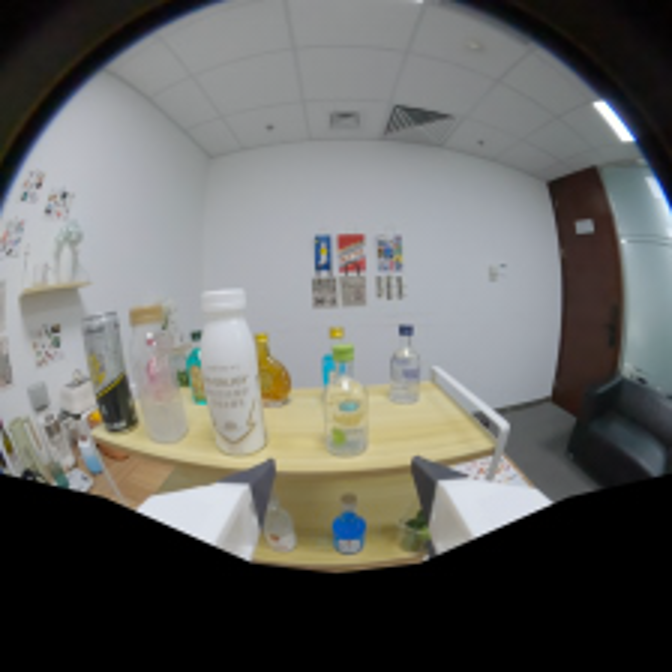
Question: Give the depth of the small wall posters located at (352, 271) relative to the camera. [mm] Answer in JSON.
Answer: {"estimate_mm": 1971}

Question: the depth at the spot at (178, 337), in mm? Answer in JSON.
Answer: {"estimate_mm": 1455}

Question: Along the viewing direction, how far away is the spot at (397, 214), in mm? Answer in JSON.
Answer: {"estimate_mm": 1895}

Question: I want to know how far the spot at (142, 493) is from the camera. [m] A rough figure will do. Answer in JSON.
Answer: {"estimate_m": 0.45}

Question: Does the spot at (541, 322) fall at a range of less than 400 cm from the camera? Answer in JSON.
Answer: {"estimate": true}

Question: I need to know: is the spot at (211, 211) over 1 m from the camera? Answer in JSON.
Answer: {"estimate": true}

